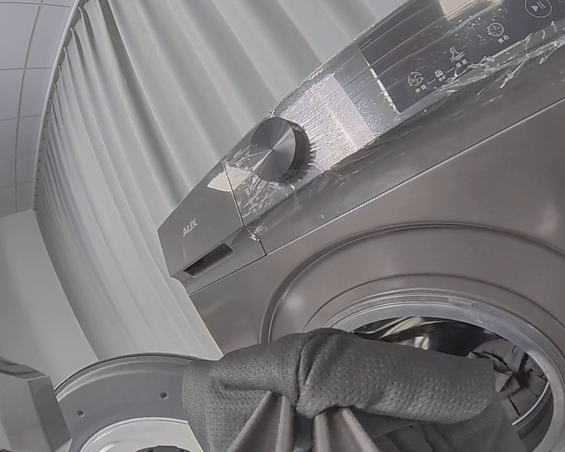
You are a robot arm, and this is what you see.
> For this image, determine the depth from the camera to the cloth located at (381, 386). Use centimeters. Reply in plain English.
The picture puts the cloth located at (381, 386) at a depth of 7.1 centimetres.
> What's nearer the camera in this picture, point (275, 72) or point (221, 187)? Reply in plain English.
In the comparison between point (275, 72) and point (221, 187), the closer to the camera is point (221, 187).
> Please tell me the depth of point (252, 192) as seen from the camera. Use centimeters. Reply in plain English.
The range from the camera to point (252, 192) is 29.3 centimetres.
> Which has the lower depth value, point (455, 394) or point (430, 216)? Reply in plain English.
Comparing point (455, 394) with point (430, 216), the nearer to the camera is point (455, 394).
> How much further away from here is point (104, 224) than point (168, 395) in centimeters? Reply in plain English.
How much farther point (104, 224) is than point (168, 395) from the camera: 142.5 centimetres.
